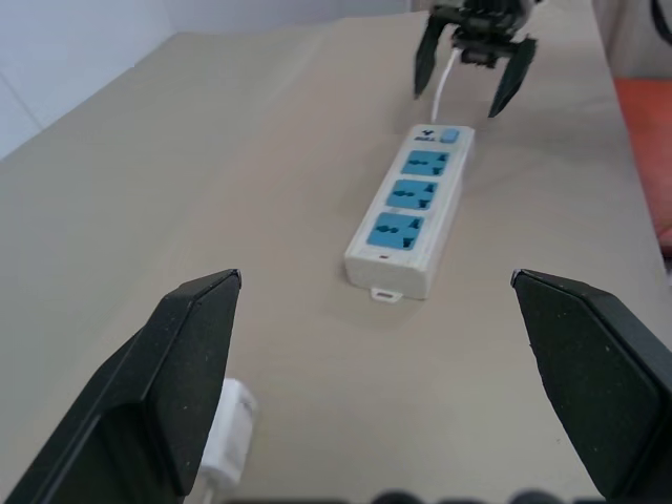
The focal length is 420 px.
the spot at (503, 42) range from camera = 35.5 centimetres.
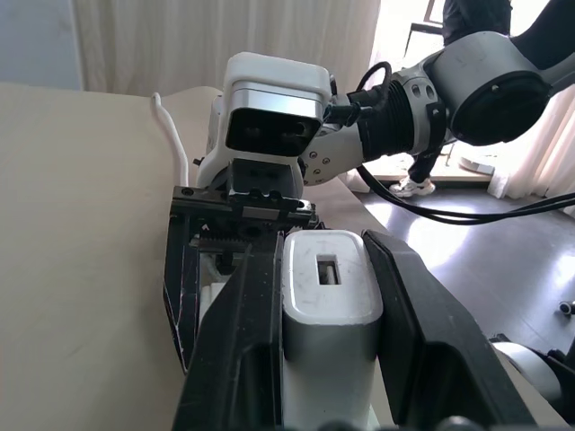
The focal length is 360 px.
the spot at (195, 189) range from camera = 18.6 centimetres.
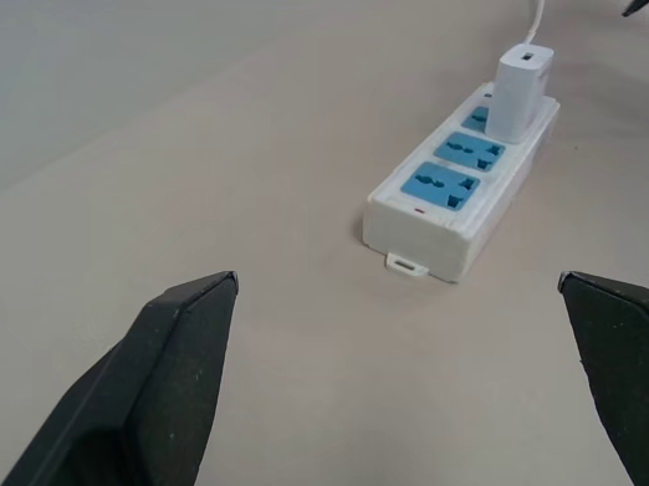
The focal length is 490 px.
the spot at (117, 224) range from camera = 28.4 centimetres.
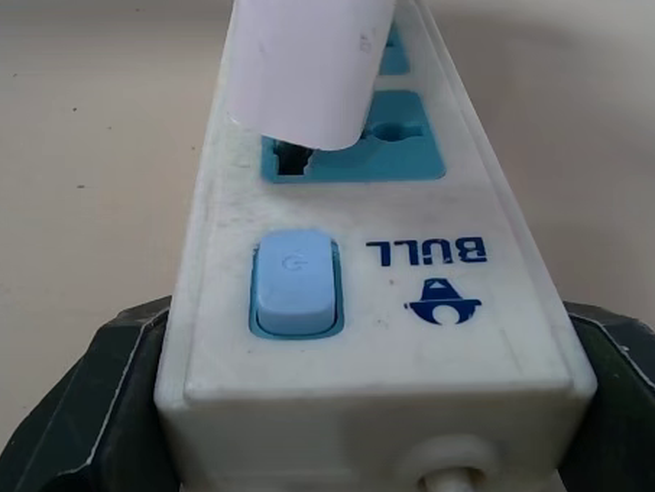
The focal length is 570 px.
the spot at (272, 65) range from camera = 8.3 centimetres.
